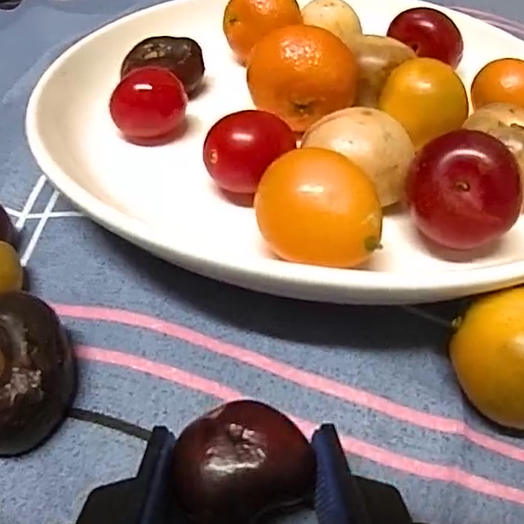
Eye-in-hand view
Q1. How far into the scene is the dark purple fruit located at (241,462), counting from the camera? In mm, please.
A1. 107mm or so.

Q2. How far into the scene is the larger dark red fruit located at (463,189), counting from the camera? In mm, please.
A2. 143mm or so.

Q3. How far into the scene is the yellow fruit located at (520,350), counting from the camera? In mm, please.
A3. 117mm or so.

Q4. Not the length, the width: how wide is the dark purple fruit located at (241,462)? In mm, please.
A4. Probably around 32mm.

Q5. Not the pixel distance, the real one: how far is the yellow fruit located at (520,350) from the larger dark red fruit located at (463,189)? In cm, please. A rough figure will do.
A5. It comes to 5cm.

